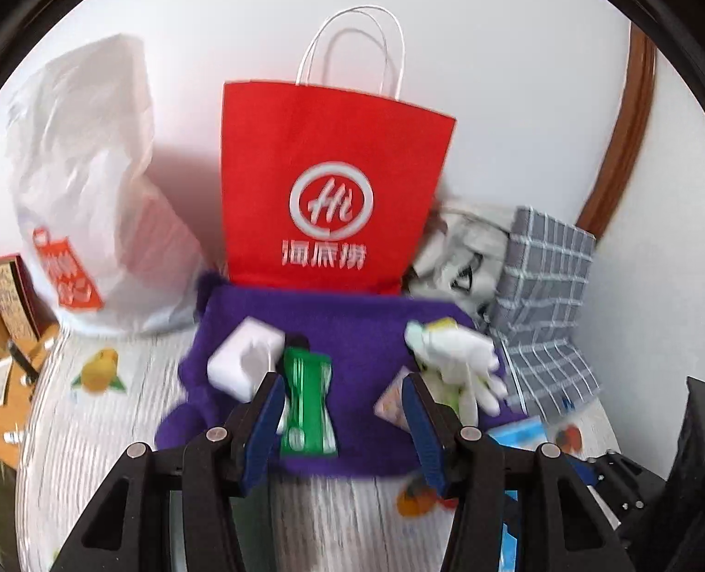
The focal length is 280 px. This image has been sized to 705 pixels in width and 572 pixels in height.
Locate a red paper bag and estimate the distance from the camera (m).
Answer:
(330, 181), 0.265 m

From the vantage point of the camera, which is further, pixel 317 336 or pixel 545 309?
pixel 545 309

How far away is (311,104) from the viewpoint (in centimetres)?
21.4

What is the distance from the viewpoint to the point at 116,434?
182 mm

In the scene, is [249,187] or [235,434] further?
[249,187]

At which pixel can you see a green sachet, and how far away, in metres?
(307, 393), 0.270 metres

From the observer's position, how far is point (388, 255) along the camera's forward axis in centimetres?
33.9

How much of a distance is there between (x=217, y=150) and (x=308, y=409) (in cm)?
33.5

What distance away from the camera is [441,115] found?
0.781 ft

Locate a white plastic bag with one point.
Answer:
[90, 199]

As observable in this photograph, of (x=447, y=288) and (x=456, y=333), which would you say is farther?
(x=447, y=288)

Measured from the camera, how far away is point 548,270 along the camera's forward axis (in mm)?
338

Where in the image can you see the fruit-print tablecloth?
(94,425)

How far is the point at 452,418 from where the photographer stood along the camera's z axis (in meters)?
0.083

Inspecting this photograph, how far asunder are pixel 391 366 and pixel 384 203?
18.8cm

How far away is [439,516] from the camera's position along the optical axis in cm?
20.1

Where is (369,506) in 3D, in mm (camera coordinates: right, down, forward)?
(18, 202, 204)

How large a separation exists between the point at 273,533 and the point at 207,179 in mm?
419

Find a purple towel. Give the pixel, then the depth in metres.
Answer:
(362, 324), 0.366 metres

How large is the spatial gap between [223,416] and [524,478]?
25.4cm

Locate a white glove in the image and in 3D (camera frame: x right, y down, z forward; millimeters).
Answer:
(463, 356), at (114, 70, 268)

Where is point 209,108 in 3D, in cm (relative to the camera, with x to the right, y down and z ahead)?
(-17.9, -23.3, 27.7)

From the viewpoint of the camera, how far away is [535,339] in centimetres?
40.3
